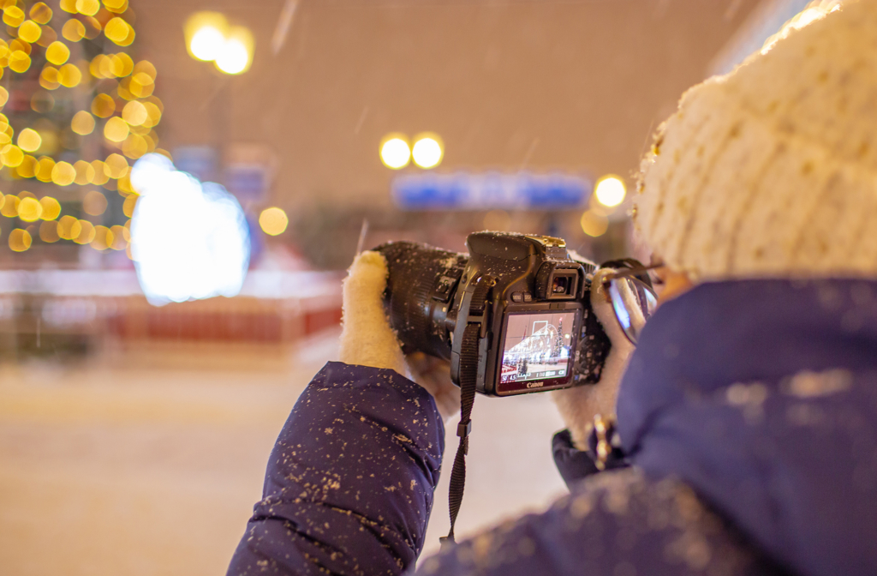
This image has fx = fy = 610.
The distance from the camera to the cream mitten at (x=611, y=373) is 386 millimeters.
